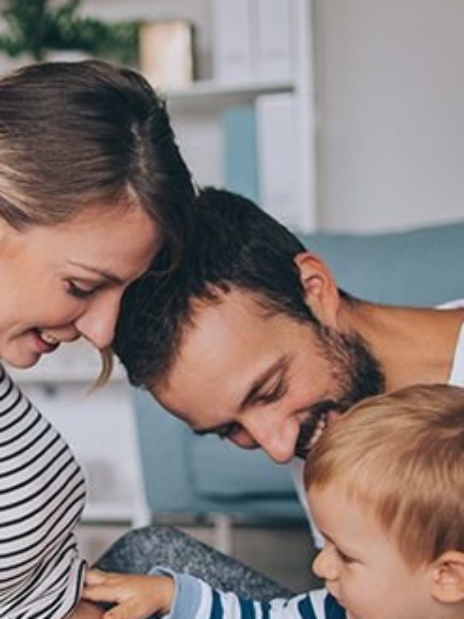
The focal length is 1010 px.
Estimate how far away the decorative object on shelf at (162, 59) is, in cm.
331.6
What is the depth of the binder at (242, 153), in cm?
317.8
